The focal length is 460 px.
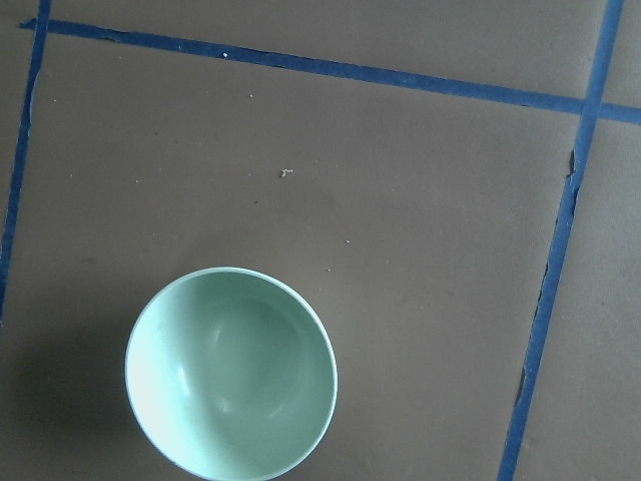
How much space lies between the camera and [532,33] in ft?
1.002

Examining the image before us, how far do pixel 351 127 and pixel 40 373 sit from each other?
0.306 m

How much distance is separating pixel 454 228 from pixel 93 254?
10.55 inches

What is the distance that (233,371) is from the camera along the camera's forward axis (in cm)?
33.1

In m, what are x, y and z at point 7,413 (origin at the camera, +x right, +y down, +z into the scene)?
(-0.251, 0.140, 0.368)

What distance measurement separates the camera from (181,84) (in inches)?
13.33

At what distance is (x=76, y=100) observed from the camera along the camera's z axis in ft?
1.148

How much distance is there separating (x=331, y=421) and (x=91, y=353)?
0.190 m

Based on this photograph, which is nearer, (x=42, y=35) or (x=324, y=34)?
(x=324, y=34)

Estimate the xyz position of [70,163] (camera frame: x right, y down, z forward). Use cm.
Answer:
(-19.1, -5.7, 35.3)

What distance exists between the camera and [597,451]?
1.021 ft

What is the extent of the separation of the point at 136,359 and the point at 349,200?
175 mm

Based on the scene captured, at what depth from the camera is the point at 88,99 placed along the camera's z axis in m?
0.349

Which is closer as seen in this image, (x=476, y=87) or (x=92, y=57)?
(x=476, y=87)

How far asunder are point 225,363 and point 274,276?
0.234 feet

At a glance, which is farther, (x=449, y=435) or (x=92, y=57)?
(x=92, y=57)

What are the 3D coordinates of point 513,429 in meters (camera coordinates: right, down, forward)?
(0.132, 0.131, 0.318)

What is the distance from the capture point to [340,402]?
0.334 metres

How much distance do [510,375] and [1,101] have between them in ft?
1.410

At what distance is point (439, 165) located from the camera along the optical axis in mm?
317

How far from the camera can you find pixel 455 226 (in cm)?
31.7
